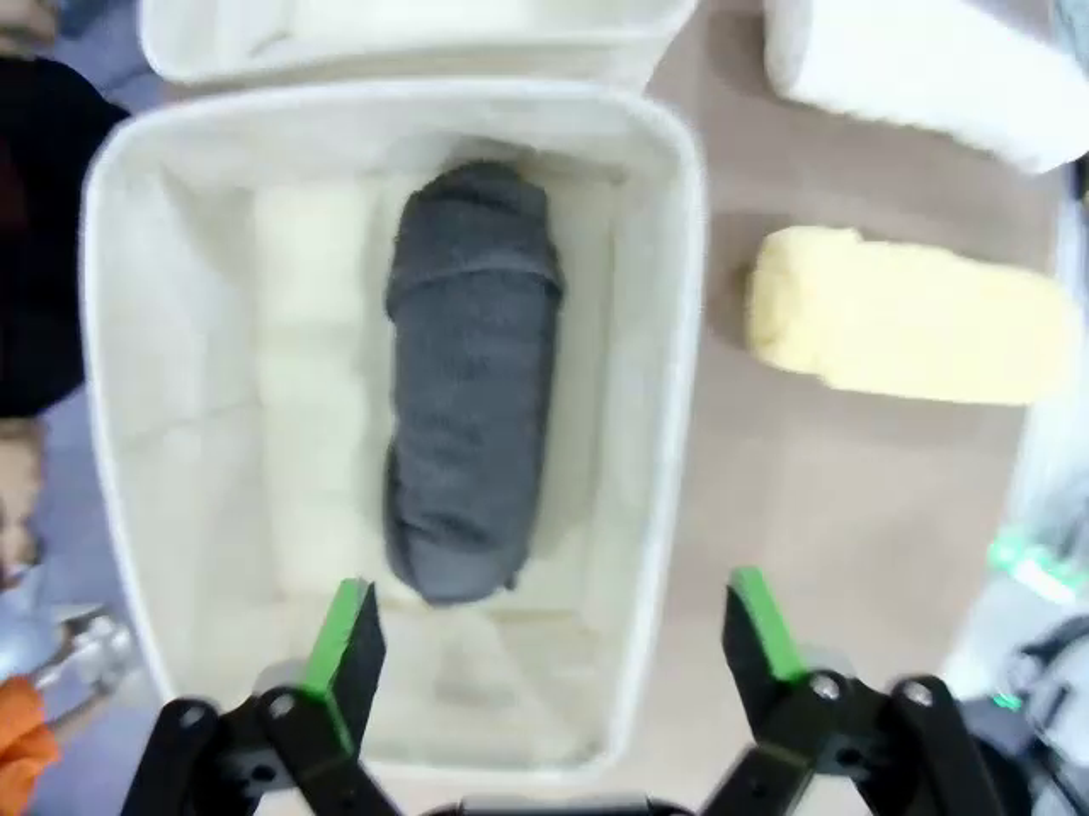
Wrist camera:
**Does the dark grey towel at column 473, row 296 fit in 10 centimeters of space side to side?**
yes

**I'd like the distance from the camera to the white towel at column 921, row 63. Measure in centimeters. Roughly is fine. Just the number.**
22

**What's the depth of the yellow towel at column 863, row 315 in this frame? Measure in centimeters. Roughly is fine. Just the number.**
26

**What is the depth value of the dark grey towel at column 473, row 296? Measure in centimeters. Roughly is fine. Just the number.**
25

